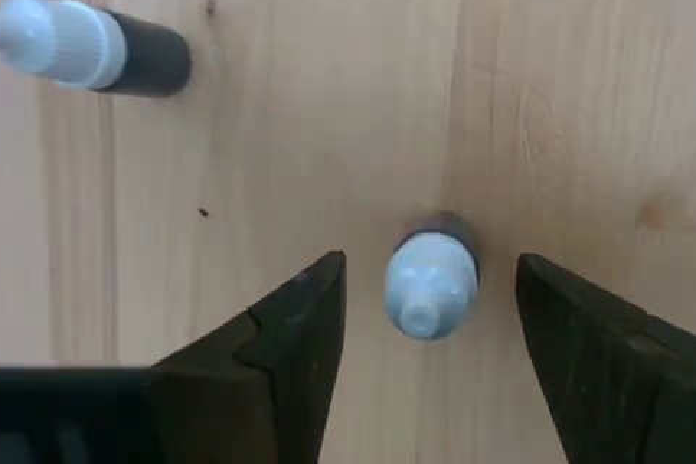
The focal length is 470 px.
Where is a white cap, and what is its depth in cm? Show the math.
Position in the image: (55, 38)
Endpoints: (34, 73), (56, 0)
Apparent span = sqrt((56 - 34)^2 + (73 - 0)^2) = 76 px
Physical span: about 1.5 cm
Distance from the camera = focal length * physical span / apparent span = 470 * 1.5 / 76 = 9.3 cm
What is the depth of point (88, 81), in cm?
9.7
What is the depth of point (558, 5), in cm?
10.7
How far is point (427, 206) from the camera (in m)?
0.120
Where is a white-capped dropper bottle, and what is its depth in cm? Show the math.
Position in the image: (87, 46)
Endpoints: (66, 84), (87, 6)
Apparent span = sqrt((87 - 66)^2 + (84 - 6)^2) = 81 px
Physical span: about 1.7 cm
Distance from the camera = focal length * physical span / apparent span = 470 * 1.7 / 81 = 9.9 cm
